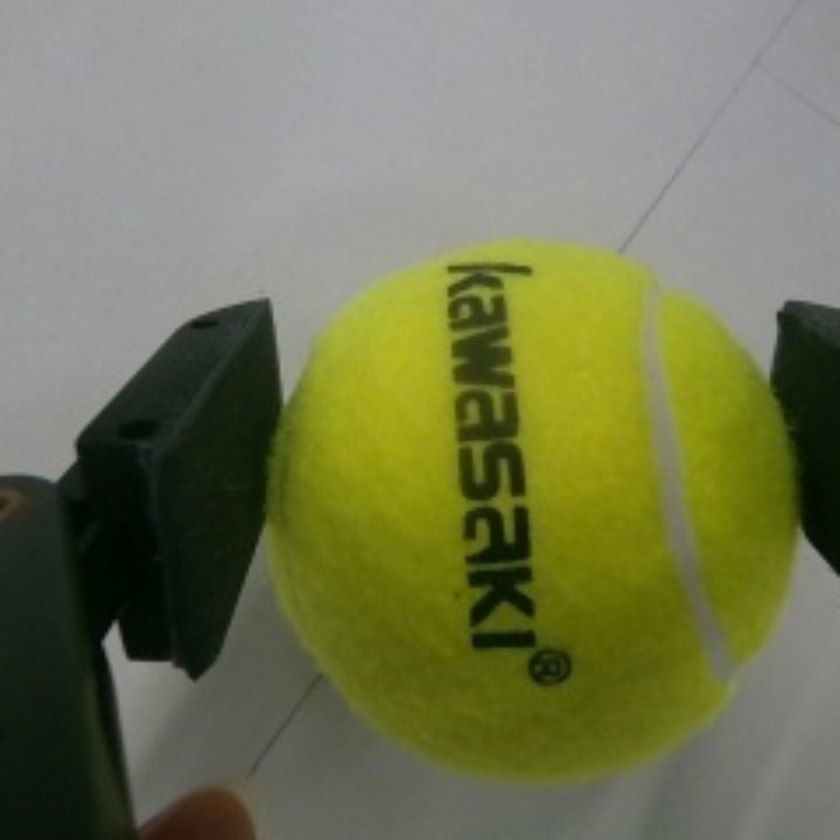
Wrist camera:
I need the width of the tennis ball. Tell me briefly.
The breadth of the tennis ball is about 5.3 cm.

Can you tell how far the tennis ball is from the camera? Tell me briefly.
The tennis ball has a depth from the camera of 6.3 cm.

